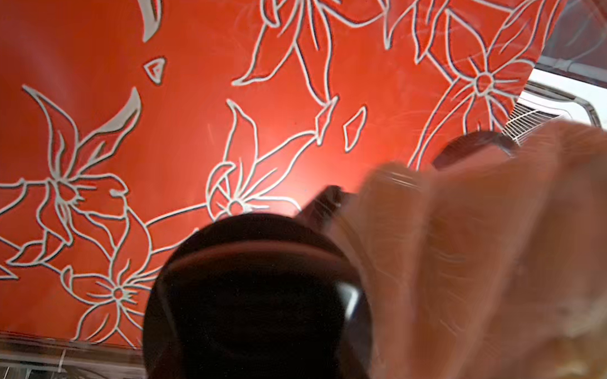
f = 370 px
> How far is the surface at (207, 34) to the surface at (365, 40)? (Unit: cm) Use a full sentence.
The direct distance between the surface at (207, 34) and the surface at (365, 40) works out to 26.7 centimetres.
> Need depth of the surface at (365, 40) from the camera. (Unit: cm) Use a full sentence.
Seen from the camera, the surface at (365, 40) lies at a depth of 62.9 centimetres.
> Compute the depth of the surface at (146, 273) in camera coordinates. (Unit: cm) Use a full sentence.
Along the camera's viewing axis, the surface at (146, 273) is 73.0 centimetres out.
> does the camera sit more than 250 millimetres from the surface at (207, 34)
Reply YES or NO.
YES
